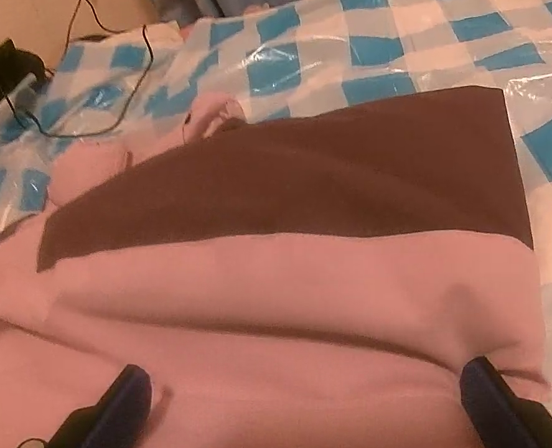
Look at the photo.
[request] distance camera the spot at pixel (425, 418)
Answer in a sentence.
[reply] The range from the camera to the spot at pixel (425, 418) is 0.095 metres.
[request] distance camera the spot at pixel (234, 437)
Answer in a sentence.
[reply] The range from the camera to the spot at pixel (234, 437) is 0.101 metres.
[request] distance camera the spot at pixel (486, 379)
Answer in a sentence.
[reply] The range from the camera to the spot at pixel (486, 379) is 0.085 metres.
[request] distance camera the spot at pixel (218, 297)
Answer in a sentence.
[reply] The range from the camera to the spot at pixel (218, 297) is 0.126 metres.
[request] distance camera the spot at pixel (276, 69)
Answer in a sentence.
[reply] The range from the camera to the spot at pixel (276, 69) is 0.395 metres.
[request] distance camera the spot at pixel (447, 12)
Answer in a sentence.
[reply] The range from the camera to the spot at pixel (447, 12) is 0.345 metres.
